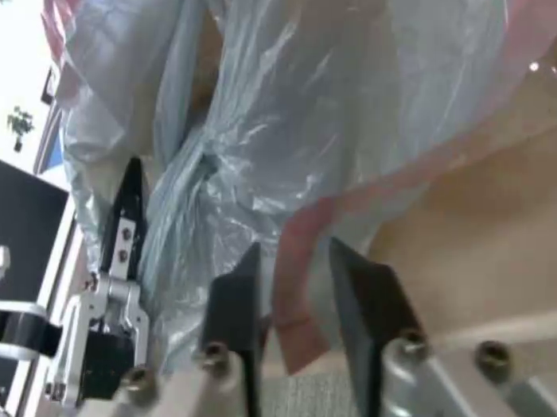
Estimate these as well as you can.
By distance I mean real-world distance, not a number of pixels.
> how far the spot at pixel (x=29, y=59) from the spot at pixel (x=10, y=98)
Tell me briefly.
About 1.4 feet apart.
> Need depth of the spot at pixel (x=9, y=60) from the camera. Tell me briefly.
Its depth is about 15.1 feet.
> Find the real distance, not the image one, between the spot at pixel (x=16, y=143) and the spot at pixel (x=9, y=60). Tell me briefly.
Around 2.4 feet.
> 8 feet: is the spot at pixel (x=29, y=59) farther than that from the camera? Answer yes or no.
yes
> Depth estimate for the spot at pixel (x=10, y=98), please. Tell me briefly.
Around 15.3 feet.
